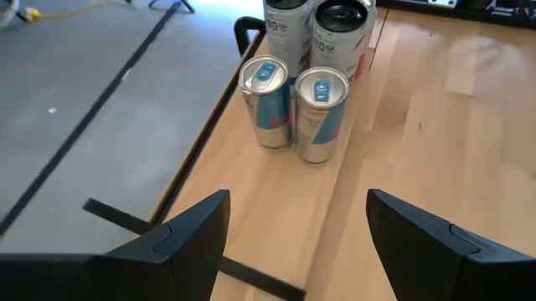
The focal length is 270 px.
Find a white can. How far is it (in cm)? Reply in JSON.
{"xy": [289, 12], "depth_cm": 30.1}
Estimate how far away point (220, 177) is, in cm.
37.7
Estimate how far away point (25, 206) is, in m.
1.367
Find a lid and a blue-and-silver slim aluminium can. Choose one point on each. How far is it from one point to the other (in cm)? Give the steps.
Lid: at (322, 86), depth: about 26.9 cm
Blue-and-silver slim aluminium can: at (263, 79), depth: about 28.3 cm
Gap in the image plane: about 6.0 cm
Depth gap = 28.3 - 26.9 = 1.4 cm
Distance = sqrt(gap in the image plane^2 + depth gap^2) = sqrt(6.0^2 + 1.4^2) = 6.2 cm
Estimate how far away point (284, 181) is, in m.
0.364
